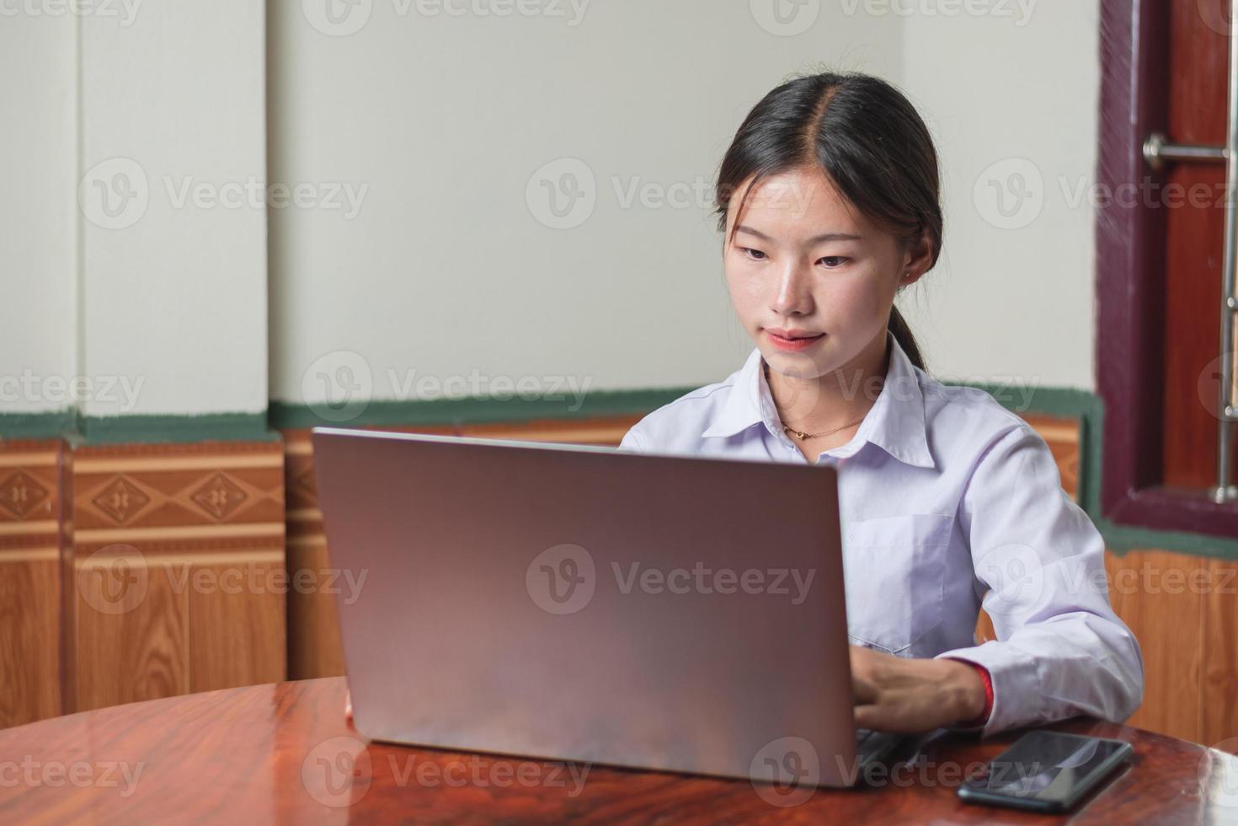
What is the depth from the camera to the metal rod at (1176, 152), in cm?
332.5
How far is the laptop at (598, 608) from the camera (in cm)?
180.9
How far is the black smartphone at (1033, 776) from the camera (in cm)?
184.4
